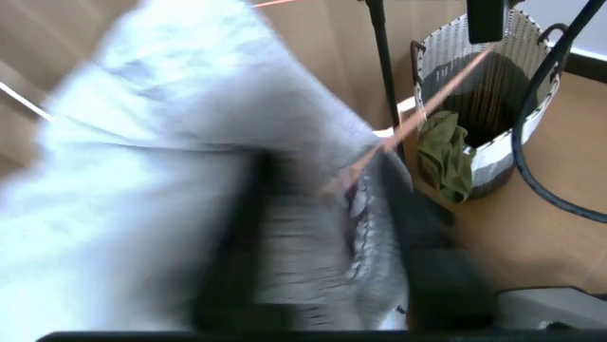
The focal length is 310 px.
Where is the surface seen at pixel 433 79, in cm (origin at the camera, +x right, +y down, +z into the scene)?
(47.4, -33.7, 110.8)

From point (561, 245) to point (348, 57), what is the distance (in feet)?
2.850

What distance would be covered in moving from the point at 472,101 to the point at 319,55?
0.729 m

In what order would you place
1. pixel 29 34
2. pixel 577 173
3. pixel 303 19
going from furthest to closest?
pixel 577 173
pixel 303 19
pixel 29 34

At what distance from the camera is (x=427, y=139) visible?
764 millimetres

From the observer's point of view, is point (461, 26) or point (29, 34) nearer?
point (29, 34)

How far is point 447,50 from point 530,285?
31.11 inches

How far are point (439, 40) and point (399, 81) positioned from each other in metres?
0.218

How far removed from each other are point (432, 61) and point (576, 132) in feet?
1.817

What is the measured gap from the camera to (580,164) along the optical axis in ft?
3.322

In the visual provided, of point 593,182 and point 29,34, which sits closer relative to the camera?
point 29,34

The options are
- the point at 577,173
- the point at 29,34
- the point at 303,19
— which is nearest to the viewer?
the point at 29,34

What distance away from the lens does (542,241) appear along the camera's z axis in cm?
95.2

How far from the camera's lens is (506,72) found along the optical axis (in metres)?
1.086

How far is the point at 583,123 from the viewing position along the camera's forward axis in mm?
1067

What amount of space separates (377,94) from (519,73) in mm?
462

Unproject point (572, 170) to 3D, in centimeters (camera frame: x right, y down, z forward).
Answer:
(89.3, -0.8, 101.4)

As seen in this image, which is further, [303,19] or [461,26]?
[461,26]

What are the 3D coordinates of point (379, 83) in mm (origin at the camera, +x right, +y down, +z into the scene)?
(284, -328, 1129)

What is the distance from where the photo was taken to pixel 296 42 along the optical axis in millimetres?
836

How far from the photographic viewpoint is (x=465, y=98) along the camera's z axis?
1242mm

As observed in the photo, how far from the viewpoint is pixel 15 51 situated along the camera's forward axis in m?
0.491

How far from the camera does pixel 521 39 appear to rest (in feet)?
3.179
